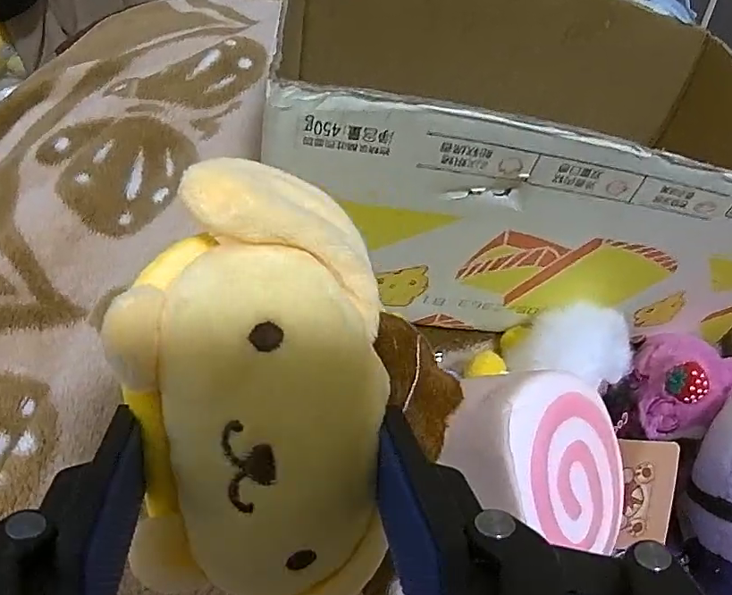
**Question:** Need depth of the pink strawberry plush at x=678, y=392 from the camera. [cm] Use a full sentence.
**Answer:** The distance from the camera to the pink strawberry plush at x=678, y=392 comes out to 19.9 cm.

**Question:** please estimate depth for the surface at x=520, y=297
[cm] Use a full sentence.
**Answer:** From where the picture was taken, the surface at x=520, y=297 is about 22.4 cm away.

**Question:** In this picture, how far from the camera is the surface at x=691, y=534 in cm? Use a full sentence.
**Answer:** Measured from the camera, the surface at x=691, y=534 is 18.4 cm away.

